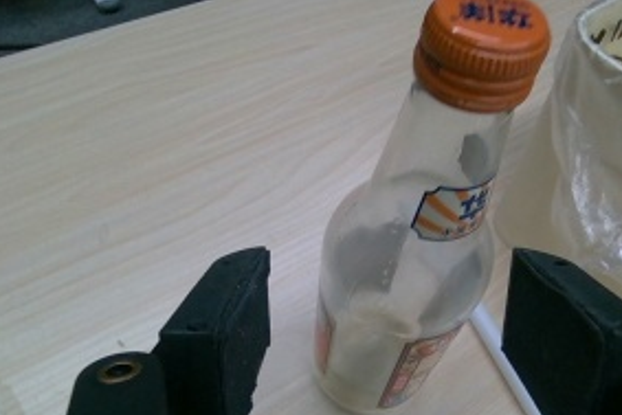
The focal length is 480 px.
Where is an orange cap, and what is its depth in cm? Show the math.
Pixel: (484, 45)
Edge pixels: (414, 54), (543, 54)
Apparent size = 543 − 414 = 129 px
Physical size ≈ 2.7 cm
Depth = focal length × physical size / apparent size = 480 × 2.7 / 129 = 10.0 cm
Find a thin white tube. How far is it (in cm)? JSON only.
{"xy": [491, 330], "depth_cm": 28.4}
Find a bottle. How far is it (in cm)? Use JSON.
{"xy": [409, 255], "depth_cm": 14.5}
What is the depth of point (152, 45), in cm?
41.7
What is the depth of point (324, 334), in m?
0.203
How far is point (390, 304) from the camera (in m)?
0.160
